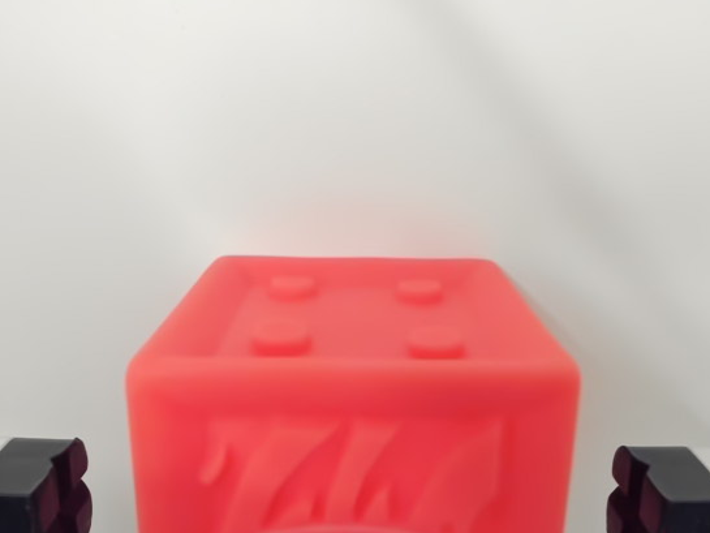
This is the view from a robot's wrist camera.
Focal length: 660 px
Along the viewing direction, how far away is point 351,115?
11.6 centimeters.

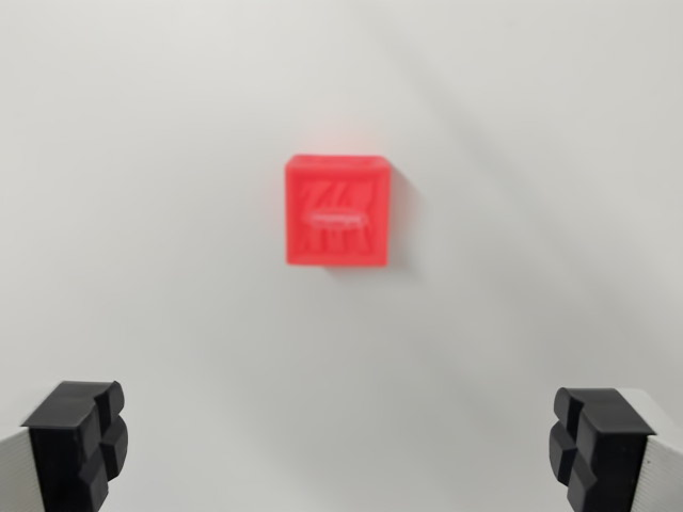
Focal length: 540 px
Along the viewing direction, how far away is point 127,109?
30.7 centimeters.

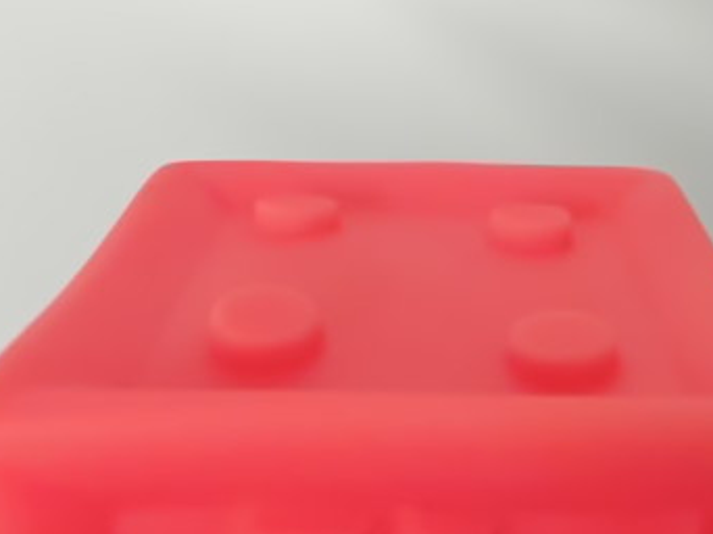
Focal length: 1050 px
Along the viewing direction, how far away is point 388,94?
24.4 centimeters.

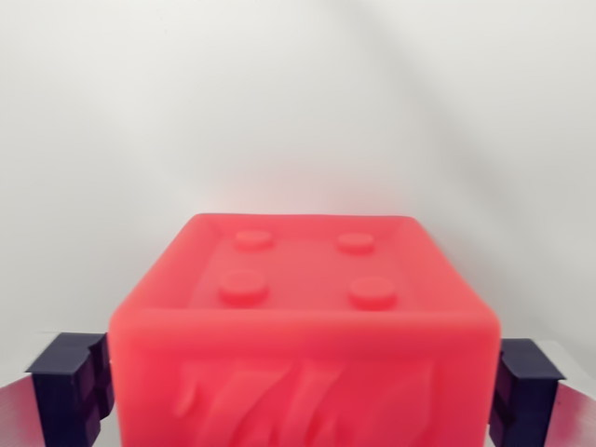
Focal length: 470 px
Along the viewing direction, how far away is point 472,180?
10.7 centimeters.

